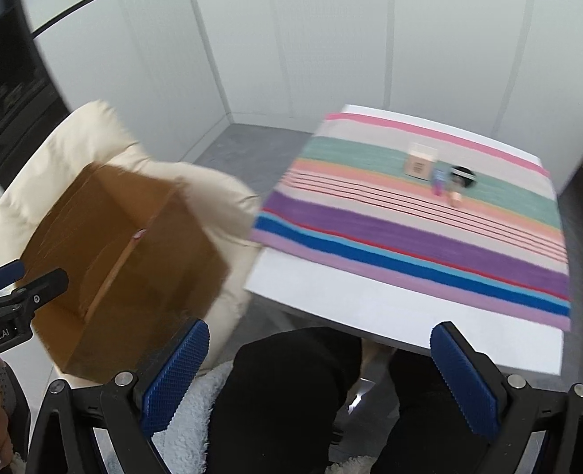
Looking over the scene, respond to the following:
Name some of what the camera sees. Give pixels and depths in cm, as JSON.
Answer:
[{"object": "table", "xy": [405, 319], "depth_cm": 34.5}]

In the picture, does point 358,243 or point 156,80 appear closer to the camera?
point 358,243

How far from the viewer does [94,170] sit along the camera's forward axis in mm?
413

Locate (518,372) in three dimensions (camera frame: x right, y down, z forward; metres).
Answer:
(0.338, 0.205, 0.267)

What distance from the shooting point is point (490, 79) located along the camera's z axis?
25.64 inches

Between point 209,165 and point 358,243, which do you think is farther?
point 209,165

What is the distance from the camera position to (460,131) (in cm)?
54.1

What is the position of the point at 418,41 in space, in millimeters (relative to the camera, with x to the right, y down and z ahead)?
(420, -693, 695)

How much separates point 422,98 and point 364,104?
25.7 cm

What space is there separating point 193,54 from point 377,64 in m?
0.86

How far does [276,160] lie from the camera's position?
1.24 meters

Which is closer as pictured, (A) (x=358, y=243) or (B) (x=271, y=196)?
(A) (x=358, y=243)

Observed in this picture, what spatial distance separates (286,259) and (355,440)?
603mm

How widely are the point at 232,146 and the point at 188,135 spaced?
0.25 m

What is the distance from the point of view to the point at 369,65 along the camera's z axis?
876 mm

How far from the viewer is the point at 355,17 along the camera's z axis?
72.7 centimetres

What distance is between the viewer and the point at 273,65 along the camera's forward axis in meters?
1.07

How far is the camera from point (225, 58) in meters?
1.13
